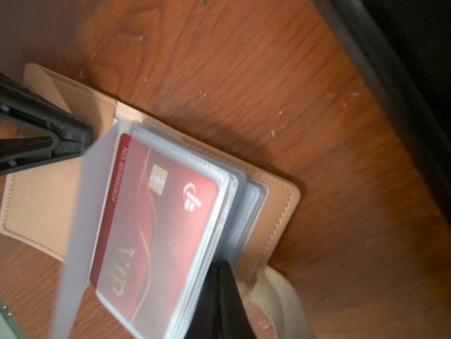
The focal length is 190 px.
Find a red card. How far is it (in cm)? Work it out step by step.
Position in the image: (160, 199)
Edges: (117, 310), (171, 158)
Size in the image = sqrt((171 - 117)^2 + (310 - 158)^2) = 161 px
Physical size ≈ 8.0 cm
Distance from the camera = focal length * physical size / size in the image = 190 * 8.0 / 161 = 9.4 cm
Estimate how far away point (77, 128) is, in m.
0.097
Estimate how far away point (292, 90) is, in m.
0.081
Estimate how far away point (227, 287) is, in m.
0.075
